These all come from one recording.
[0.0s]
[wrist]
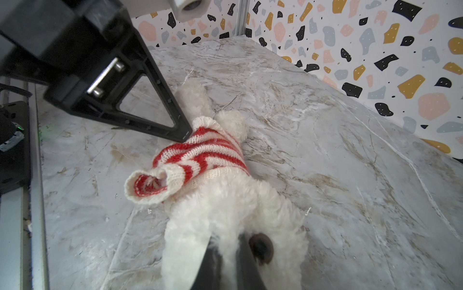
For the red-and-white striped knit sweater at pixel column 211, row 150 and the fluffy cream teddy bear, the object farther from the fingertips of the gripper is the red-and-white striped knit sweater.
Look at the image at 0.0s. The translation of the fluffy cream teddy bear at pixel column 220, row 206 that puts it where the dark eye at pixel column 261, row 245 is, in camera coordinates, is 0.9 in right, 0.7 in down and 0.3 in back.
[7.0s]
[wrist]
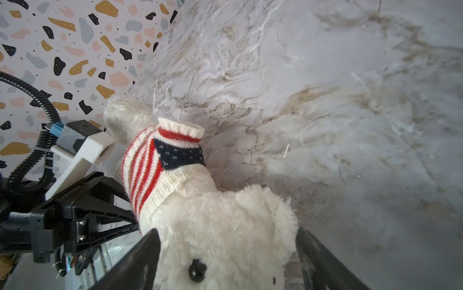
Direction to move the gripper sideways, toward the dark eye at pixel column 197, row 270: left.
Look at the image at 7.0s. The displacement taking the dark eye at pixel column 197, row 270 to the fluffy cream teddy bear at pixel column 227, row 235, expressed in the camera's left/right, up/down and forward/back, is 0.7 in right, 0.6 in up and 0.3 in forward.
